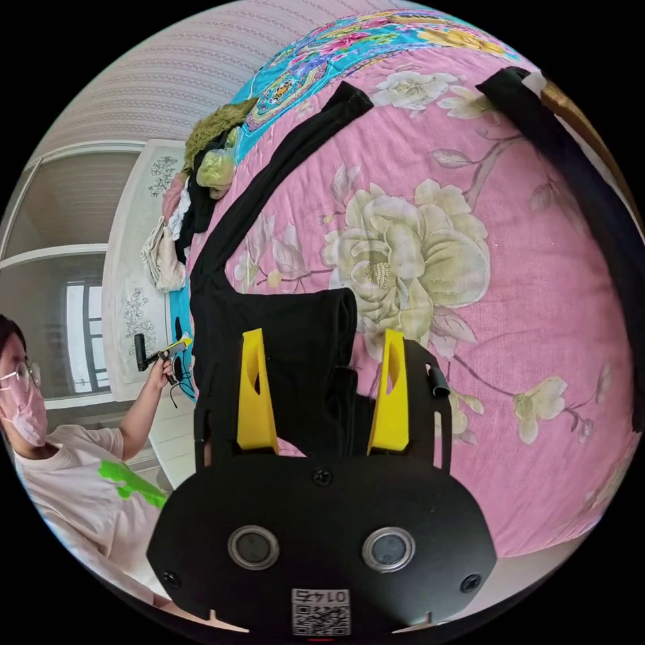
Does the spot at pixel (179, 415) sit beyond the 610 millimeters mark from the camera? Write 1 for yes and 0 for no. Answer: 1
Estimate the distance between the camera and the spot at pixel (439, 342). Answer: Estimated at 124 millimeters.
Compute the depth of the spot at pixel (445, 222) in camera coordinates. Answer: About 111 millimeters.
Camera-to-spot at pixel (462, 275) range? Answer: I'd say 109 millimeters.
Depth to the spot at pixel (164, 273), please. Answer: About 594 millimeters.
